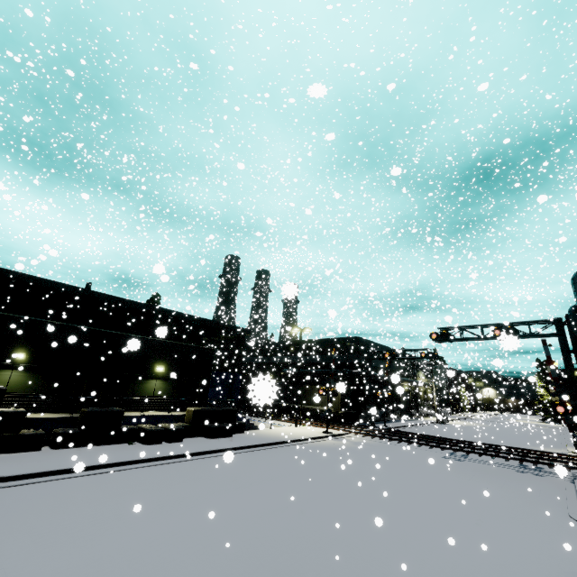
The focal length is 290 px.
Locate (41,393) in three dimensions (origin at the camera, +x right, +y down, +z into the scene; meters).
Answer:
(-14.02, 5.95, 16.34)

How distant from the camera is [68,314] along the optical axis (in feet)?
79.9

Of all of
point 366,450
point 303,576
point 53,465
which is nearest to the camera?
point 303,576

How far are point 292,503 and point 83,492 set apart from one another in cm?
732

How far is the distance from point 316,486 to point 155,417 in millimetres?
12023

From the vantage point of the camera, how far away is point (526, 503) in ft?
39.4

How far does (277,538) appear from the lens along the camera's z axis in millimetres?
7867

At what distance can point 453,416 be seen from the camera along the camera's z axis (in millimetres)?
65438

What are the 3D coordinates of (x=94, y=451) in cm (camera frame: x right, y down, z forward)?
(-979, 820, 1454)

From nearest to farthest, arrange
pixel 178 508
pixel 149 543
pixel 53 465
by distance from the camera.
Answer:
pixel 149 543
pixel 178 508
pixel 53 465

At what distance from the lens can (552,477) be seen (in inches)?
658

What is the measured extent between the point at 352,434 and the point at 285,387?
14.0m

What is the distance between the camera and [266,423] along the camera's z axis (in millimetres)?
31047

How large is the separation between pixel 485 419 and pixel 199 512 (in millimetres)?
76418

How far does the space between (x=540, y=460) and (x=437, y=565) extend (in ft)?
66.7

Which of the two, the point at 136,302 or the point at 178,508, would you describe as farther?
the point at 136,302

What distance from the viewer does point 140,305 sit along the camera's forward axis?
2823cm

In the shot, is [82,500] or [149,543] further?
[82,500]

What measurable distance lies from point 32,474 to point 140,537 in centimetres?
672

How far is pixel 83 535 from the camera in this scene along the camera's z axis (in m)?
7.37

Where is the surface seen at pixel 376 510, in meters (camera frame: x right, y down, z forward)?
(3.12, 7.88, 10.23)

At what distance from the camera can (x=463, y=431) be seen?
124ft

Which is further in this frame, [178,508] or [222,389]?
[222,389]
